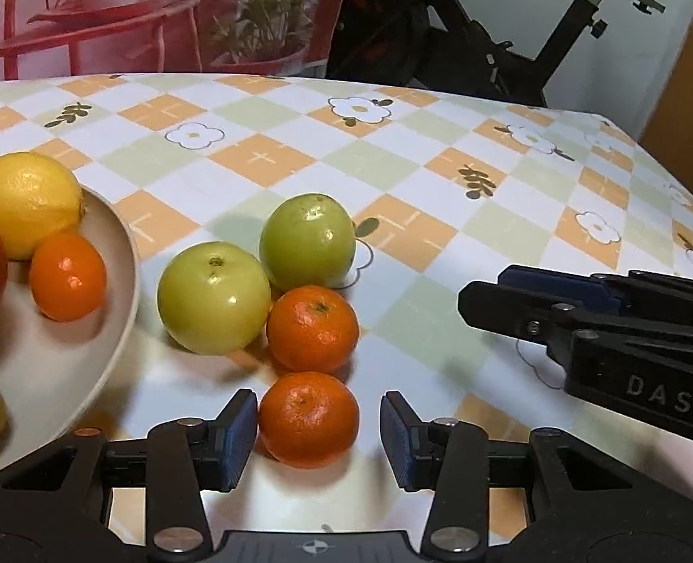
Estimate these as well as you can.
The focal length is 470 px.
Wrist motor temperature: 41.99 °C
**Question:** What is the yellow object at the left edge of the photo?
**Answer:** A lemon

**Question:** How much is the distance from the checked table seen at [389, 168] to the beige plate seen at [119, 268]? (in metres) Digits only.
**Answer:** 0.189

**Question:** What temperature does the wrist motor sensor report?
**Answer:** 41.99 °C

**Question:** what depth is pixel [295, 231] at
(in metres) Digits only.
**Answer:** 0.187

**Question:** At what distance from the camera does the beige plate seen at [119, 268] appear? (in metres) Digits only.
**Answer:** 0.181

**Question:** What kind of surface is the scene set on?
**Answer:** It is a table covered with a checked cloth in white, orange and pale green, with a flower and leaf pattern.

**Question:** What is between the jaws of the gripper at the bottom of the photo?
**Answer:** A small orange citrus fruit

